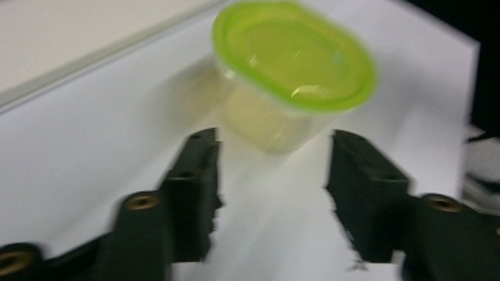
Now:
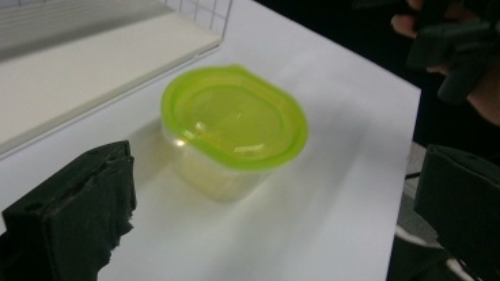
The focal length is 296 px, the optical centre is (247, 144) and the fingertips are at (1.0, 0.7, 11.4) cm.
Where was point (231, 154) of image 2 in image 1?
[294, 93]
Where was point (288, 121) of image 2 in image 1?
[351, 63]
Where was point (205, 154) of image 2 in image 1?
[267, 90]
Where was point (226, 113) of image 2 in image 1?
[282, 51]
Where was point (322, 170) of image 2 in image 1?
[376, 123]
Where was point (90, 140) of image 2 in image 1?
[123, 85]
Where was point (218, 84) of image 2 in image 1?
[271, 19]
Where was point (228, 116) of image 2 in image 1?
[285, 54]
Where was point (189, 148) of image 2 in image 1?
[246, 84]
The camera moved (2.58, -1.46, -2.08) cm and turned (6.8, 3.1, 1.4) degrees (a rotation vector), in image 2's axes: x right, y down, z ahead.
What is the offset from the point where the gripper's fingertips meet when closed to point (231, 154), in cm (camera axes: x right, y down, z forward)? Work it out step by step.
Match in image 1: (294, 93)
Lens distortion: small
With the camera's turn undone = (294, 93) rotated by (-6.8, -3.1, -1.4) degrees = (276, 128)
Disparity in x = 276 - 231 = 45 px
Pixels from centre = 276 - 247 = 29 px
Depth = (focal length * move right - pixels from centre * move ahead) / disparity = (296 * 2.58 - 29 * (-2.08)) / 45 = (763.68 - (-60.32)) / 45 = 824 / 45 = 18.3 cm
Right of the camera = (x - centre x) * depth / focal length = (231 - 247) * 18.3 / 296 = -1.0 cm
Down from the camera = (y - centre y) * depth / focal length = (154 - 144) * 18.3 / 296 = 0.6 cm
Offset = (right, down, depth) - fingertips = (-1.0, 0.6, 18.3) - (1.0, 0.7, 11.4) = (-2.0, -0.1, 6.9) cm
Would the fingertips close on that exact spot? no
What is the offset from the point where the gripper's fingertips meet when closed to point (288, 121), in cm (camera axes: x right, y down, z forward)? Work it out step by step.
Match in image 1: (351, 63)
Lens distortion: small
With the camera's turn undone = (351, 63) rotated by (-6.8, -3.1, -1.4) degrees = (329, 99)
Disparity in x = 329 - 288 = 41 px
Pixels from centre = 329 - 247 = 82 px
Depth = (focal length * move right - pixels from centre * move ahead) / disparity = (296 * 2.58 - 82 * (-2.08)) / 41 = (763.68 - (-170.56)) / 41 = 934.24 / 41 = 22.8 cm
Right of the camera = (x - centre x) * depth / focal length = (288 - 247) * 22.8 / 296 = 3.2 cm
Down from the camera = (y - centre y) * depth / focal length = (121 - 144) * 22.8 / 296 = -1.8 cm
Offset = (right, down, depth) - fingertips = (3.2, -1.8, 22.8) - (1.0, 0.7, 11.4) = (2.2, -2.5, 11.4) cm
Would the fingertips close on that exact spot? no
